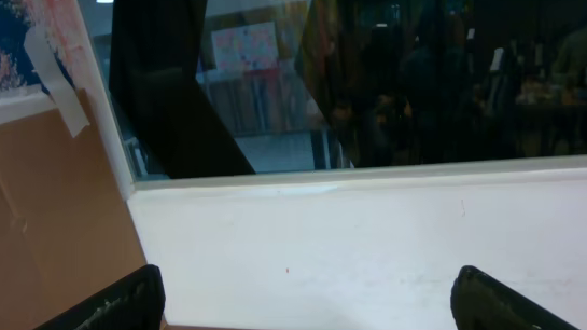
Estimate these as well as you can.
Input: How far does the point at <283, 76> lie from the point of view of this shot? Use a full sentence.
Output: The point at <283, 76> sits 662mm from the camera.
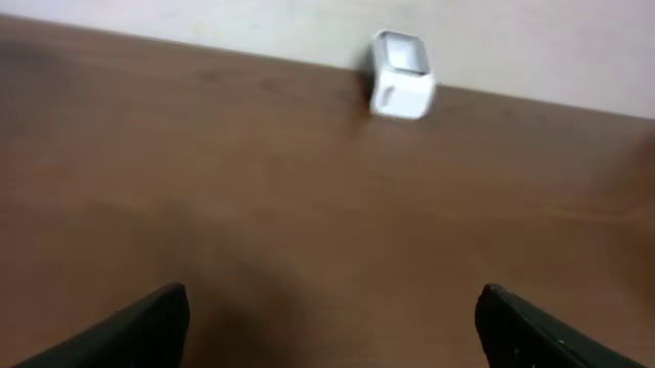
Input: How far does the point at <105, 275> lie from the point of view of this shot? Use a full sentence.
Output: The point at <105, 275> sits 233mm from the camera.
